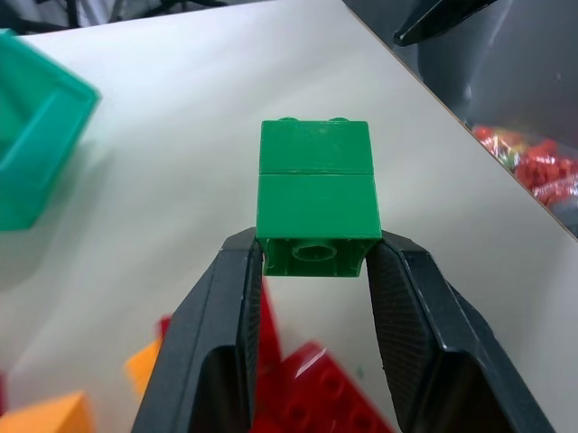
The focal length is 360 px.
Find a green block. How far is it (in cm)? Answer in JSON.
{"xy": [316, 193], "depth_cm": 9.0}
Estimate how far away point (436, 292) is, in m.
0.067
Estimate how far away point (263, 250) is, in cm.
9.1
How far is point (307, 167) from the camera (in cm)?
9.4
